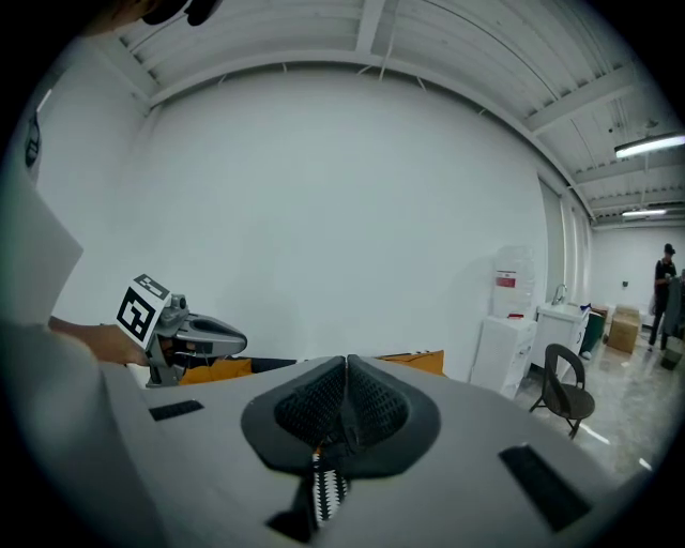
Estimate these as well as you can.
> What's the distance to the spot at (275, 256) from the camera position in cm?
Its depth is about 85.0 centimeters.
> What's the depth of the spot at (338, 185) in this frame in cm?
I'd say 86.1 centimeters.
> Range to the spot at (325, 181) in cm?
Depth: 85.3 centimeters.
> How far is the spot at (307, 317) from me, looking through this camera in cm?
Roughly 87.8 centimeters.
